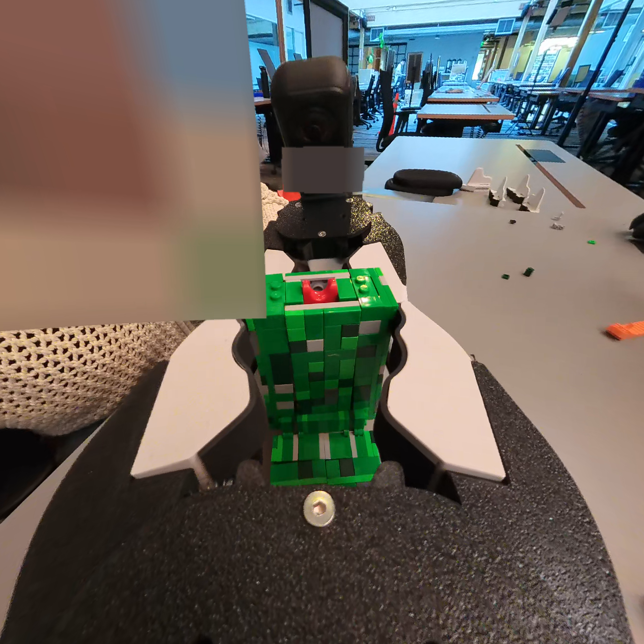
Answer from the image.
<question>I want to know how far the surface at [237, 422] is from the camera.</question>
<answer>6.8 cm.</answer>
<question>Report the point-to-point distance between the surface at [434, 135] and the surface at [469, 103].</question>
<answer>99.9 cm.</answer>
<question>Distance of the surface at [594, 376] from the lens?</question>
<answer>26.0 cm.</answer>
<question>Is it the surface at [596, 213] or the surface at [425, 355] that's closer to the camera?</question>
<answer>The surface at [425, 355].</answer>
